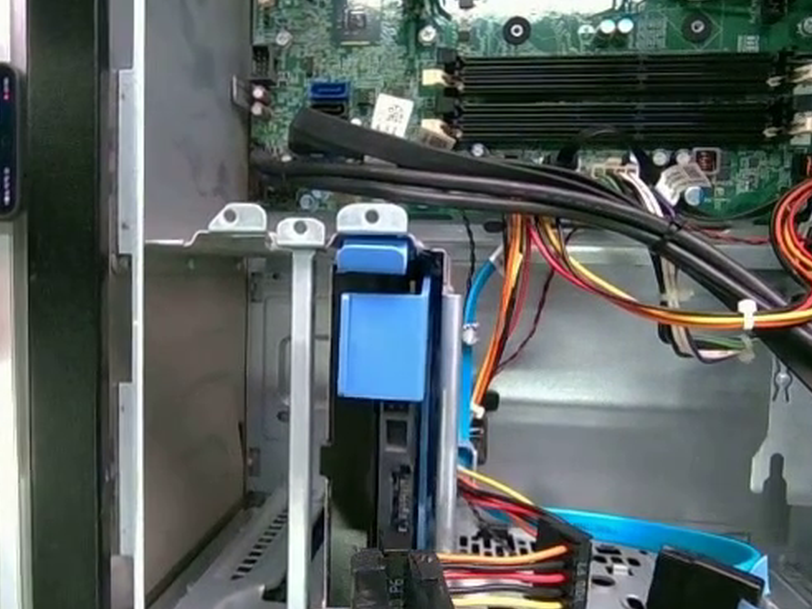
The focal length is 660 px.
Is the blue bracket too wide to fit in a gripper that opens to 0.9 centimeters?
yes
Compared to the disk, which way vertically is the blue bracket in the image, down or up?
up
